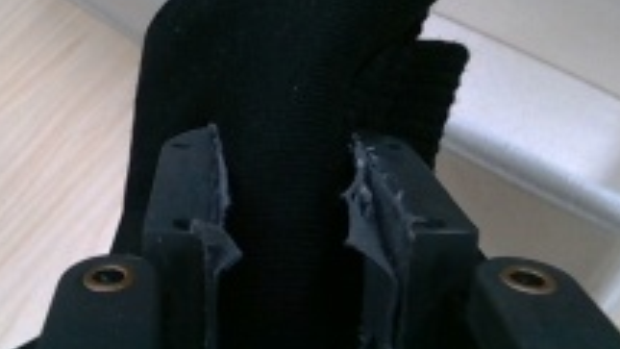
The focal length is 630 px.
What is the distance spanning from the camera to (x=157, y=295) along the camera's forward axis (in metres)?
0.068

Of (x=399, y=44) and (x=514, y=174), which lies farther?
(x=514, y=174)

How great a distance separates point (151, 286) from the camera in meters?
0.069

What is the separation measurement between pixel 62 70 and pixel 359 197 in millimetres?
340

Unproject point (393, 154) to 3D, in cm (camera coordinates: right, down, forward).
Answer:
(1.3, -0.3, 10.0)

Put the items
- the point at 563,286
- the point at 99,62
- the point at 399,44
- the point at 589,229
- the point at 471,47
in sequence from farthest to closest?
the point at 99,62, the point at 471,47, the point at 589,229, the point at 399,44, the point at 563,286

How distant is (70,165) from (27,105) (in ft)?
0.206

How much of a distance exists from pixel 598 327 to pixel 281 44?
62 millimetres

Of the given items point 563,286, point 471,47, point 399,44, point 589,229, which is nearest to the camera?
point 563,286

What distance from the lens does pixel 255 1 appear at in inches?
4.42

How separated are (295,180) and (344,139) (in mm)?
12

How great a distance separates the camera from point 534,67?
31.5cm

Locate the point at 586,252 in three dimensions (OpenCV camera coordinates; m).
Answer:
(0.083, 0.023, 0.202)

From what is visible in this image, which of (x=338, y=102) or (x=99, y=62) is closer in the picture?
(x=338, y=102)

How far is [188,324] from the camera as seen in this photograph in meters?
0.077

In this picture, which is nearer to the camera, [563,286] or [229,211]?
[563,286]

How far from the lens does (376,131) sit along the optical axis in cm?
11.9

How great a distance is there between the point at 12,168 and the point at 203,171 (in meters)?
0.309

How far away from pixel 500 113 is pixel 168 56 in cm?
21.6

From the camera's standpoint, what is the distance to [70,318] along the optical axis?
0.063m

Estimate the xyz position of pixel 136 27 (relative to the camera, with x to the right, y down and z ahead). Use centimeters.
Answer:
(-9.9, -8.4, 34.7)

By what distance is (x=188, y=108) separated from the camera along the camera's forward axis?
12.0cm

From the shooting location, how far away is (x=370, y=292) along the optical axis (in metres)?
0.089
